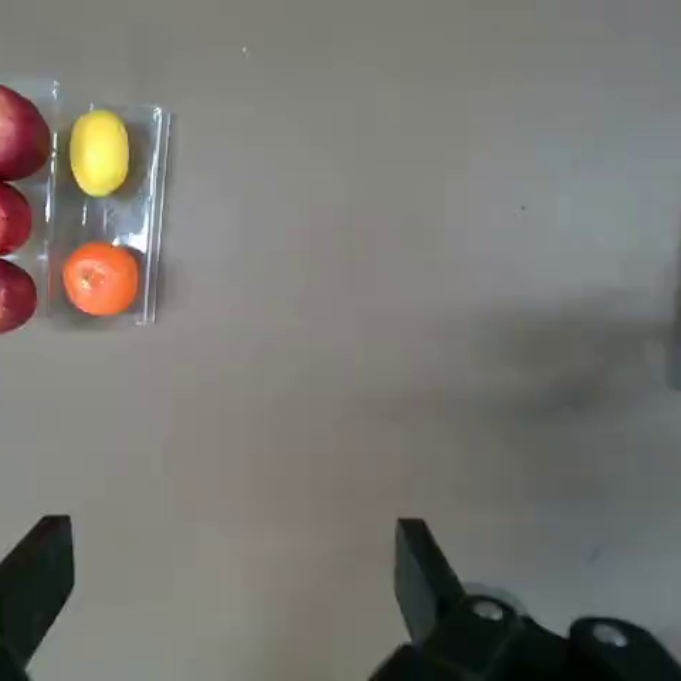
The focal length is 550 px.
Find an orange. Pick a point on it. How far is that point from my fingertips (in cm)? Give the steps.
Where the fingertips would meet: pixel (237, 526), depth ≈ 15.6 cm
Orange: pixel (101, 270), depth ≈ 54.7 cm
Ahead = object depth - fingertip depth = 54.7 - 15.6 = 39.1 cm
Right of the fingertips ≈ -15.6 cm
Down from the fingertips ≈ -12.8 cm
Straight-line distance = sqrt(ahead^2 + right^2 + down^2) = sqrt(39.1^2 + (-15.6)^2 + (-12.8)^2) = 44.0 cm
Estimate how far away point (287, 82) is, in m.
0.580
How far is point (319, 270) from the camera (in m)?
0.605
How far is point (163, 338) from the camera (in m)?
0.633
